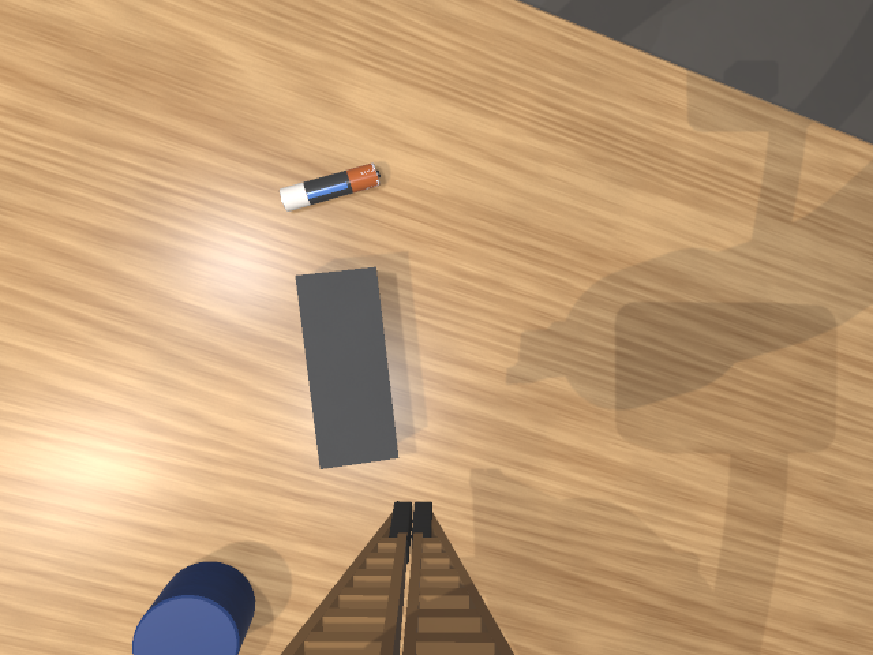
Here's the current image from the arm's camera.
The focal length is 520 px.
The separation between the fingertips and the battery measures 0.143 m.
The up/down offset of the block from the tool axis, in the gripper frame, is 0.027 m up.
With respect to the fingers, the cylinder is located on the left.
The approach depth from the fingertips to the cylinder is about 0.037 m.
